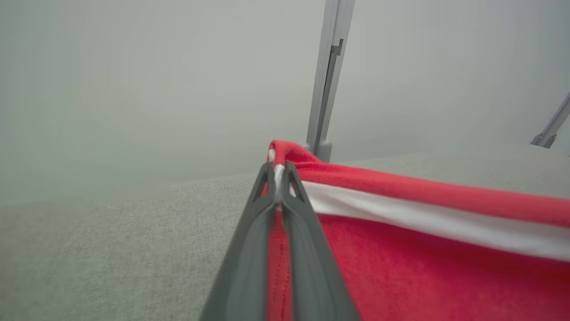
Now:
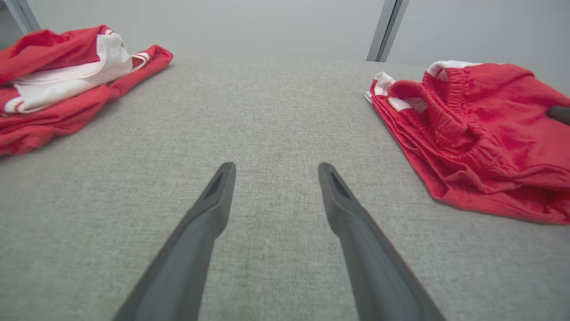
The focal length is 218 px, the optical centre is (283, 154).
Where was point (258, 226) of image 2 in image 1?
out of view
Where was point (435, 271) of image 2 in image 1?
out of view
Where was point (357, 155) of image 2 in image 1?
out of view
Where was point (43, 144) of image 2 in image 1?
out of view
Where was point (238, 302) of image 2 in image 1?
out of view
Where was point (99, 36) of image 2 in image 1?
out of view
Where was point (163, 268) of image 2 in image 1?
on the gripper
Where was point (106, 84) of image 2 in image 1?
out of view
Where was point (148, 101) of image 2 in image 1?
out of view
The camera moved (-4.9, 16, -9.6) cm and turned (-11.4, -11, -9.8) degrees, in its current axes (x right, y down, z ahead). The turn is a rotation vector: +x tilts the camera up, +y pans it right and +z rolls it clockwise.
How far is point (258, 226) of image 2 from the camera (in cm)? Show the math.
In image 1: out of view, so can't triangulate
Estimated depth ≈ 13.8 cm
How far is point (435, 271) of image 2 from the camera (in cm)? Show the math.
In image 1: out of view, so can't triangulate
Estimated depth ≈ 12.6 cm
